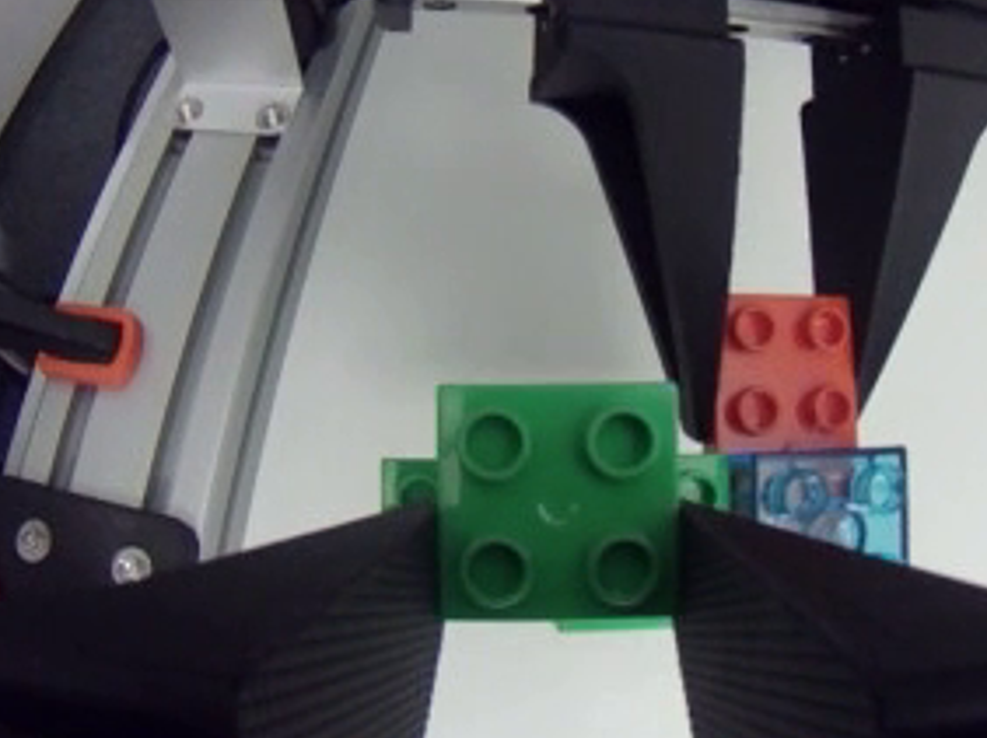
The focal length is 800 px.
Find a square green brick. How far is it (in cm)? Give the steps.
Pixel: (558, 470)
Opposite edges: (439, 501), (677, 501)
Apparent size = 677 - 439 = 238 px
Actual size ~ 3.1 cm
Distance from the camera = focal length * actual size / apparent size = 800 * 3.1 / 238 = 10.4 cm
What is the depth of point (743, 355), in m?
0.15
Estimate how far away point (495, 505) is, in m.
0.10
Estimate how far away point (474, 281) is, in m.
0.32
